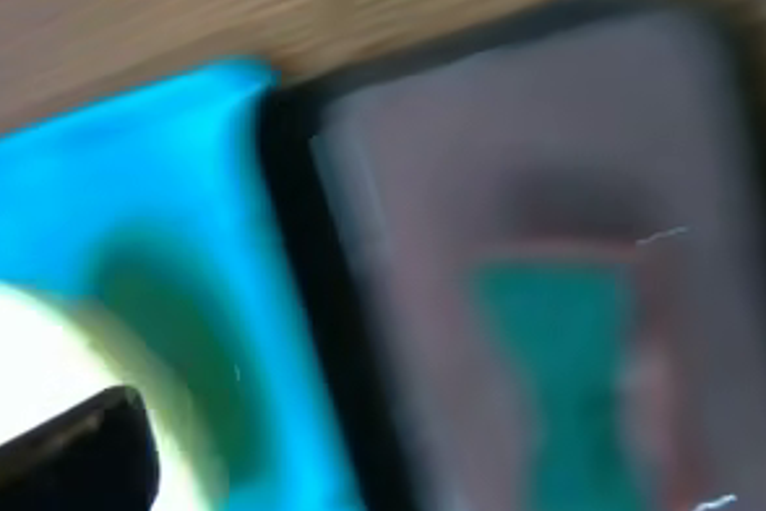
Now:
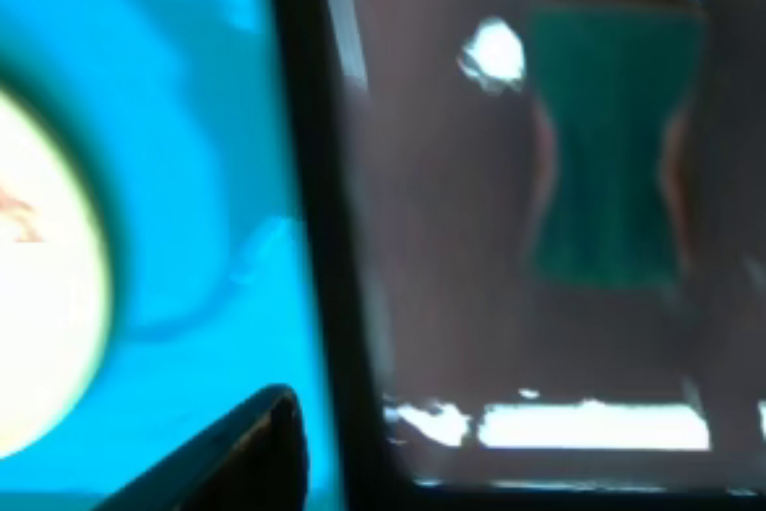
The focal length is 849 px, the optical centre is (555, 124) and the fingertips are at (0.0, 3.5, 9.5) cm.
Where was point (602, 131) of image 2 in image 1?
[561, 385]
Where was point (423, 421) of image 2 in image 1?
out of view
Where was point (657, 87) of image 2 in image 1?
[596, 336]
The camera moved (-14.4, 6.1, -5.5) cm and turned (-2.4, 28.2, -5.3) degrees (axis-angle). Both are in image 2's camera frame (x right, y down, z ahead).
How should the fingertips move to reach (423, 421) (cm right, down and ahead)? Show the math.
Same point in image 1: out of view, so can't triangulate
Depth by eye ≈ 33.7 cm
Right of the camera = (x - centre x) * depth / focal length = (423 - 555) * 33.7 / 849 = -5.2 cm
Down from the camera = (y - centre y) * depth / focal length = (421 - 124) * 33.7 / 849 = 11.8 cm
Offset = (right, down, depth) - fingertips = (-5.2, 11.8, 33.7) - (0.0, 3.5, 9.5) = (-5.2, 8.3, 24.2) cm
Between the fingers? no
